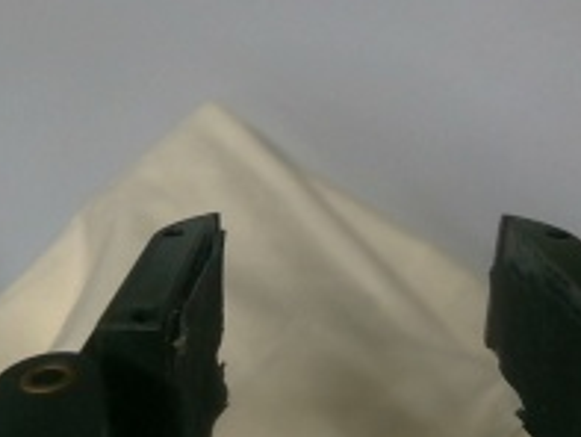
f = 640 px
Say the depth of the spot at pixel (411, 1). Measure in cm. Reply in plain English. The camera is separated from the spot at pixel (411, 1) by 21.7 cm.
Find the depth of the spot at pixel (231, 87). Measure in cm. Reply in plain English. The spot at pixel (231, 87) has a depth from the camera of 20.6 cm.
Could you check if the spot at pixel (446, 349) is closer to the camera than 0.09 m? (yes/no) No.
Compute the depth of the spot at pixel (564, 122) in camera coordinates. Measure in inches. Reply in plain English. Seen from the camera, the spot at pixel (564, 122) lies at a depth of 7.4 in.
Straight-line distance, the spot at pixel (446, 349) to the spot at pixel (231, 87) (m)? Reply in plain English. The spot at pixel (231, 87) lies at a distance from the spot at pixel (446, 349) of about 0.106 m.
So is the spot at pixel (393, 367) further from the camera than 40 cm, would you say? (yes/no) No.
